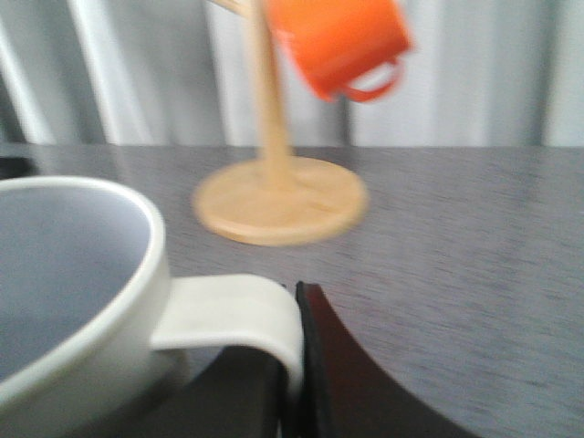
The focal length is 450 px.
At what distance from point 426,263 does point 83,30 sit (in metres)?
0.40

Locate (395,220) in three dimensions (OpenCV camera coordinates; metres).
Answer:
(0.078, 0.009, 0.327)

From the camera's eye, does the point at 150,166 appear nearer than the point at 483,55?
No

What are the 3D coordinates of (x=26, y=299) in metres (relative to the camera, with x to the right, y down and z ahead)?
(-0.068, 0.024, 0.118)

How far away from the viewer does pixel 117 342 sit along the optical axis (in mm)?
72

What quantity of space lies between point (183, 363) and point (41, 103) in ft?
1.66

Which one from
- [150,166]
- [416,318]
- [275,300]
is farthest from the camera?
[150,166]

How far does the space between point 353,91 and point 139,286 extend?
0.868ft

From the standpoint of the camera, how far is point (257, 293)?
0.293 ft

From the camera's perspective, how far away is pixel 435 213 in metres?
0.33

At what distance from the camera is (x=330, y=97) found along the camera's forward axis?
0.30 m

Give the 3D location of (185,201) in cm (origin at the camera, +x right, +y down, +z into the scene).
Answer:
(-8.6, -0.6, 37.4)

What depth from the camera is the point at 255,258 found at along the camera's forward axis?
293 millimetres

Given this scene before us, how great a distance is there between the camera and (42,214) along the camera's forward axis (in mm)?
111

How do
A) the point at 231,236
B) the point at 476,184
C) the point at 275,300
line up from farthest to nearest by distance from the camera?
the point at 476,184 > the point at 231,236 > the point at 275,300

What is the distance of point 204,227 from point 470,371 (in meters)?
0.20

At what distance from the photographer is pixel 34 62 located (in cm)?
48.8

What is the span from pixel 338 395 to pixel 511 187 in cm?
34.3

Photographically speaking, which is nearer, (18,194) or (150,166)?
(18,194)

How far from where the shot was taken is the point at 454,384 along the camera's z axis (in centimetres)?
20.0

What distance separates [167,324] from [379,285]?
197 millimetres

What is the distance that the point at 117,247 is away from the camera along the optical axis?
0.11 meters

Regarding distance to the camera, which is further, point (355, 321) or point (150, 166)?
point (150, 166)
